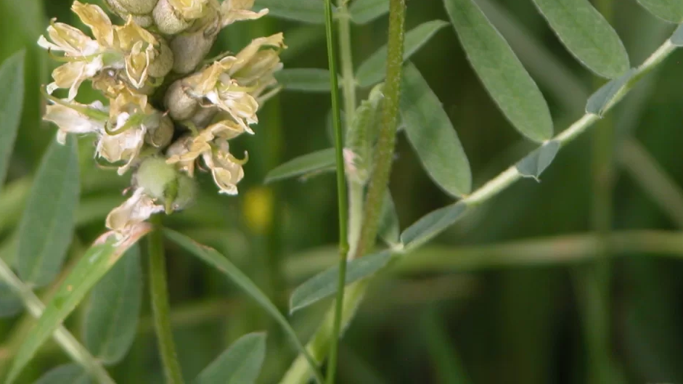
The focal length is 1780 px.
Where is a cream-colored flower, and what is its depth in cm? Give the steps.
Location: (104, 50)
Opposite edges: (38, 43), (170, 56)
Apparent size = √((170 − 38)² + (56 − 43)²) = 133 px
Physical size ≈ 1.6 cm
Depth = focal length × physical size ÷ apparent size = 1780 × 1.6 ÷ 133 = 21.4 cm
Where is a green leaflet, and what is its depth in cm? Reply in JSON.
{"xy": [498, 67], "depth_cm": 24.2}
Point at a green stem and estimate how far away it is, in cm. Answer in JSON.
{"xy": [387, 121], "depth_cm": 22.3}
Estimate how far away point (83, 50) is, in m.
0.22
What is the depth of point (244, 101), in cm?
21.5
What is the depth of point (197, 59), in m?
0.22
